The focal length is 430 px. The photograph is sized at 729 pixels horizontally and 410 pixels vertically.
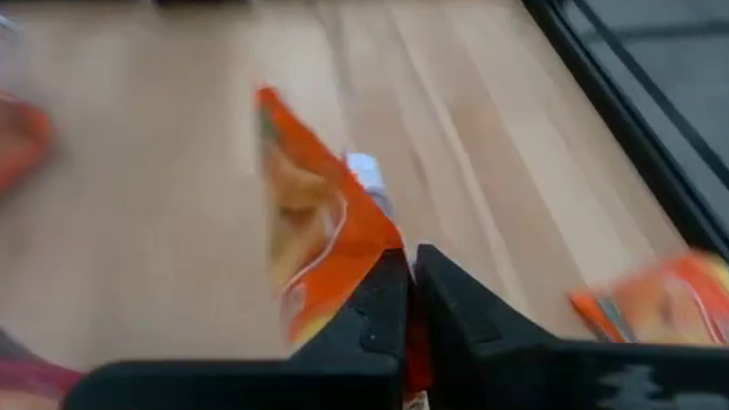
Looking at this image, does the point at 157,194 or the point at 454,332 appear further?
the point at 157,194

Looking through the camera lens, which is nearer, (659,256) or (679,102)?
(659,256)

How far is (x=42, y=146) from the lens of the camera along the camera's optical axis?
1.047 ft

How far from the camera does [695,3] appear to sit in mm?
2165

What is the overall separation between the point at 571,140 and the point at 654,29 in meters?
2.177

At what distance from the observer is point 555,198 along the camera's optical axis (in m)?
0.343

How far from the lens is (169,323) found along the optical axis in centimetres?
26.5

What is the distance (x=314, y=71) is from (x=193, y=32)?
0.134 m

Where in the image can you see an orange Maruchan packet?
(318, 232)

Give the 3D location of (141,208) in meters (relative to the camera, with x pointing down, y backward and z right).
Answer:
(0.003, -0.308, -0.161)

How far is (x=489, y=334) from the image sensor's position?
0.212ft

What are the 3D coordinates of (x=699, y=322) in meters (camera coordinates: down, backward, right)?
(0.071, -0.259, 0.202)

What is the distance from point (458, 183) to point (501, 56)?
180 mm

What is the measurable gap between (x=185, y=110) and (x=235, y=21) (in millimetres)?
132

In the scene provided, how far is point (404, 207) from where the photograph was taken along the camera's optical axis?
0.326m

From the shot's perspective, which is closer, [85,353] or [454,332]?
[454,332]

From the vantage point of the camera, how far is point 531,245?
0.317 metres

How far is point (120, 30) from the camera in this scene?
0.416 m
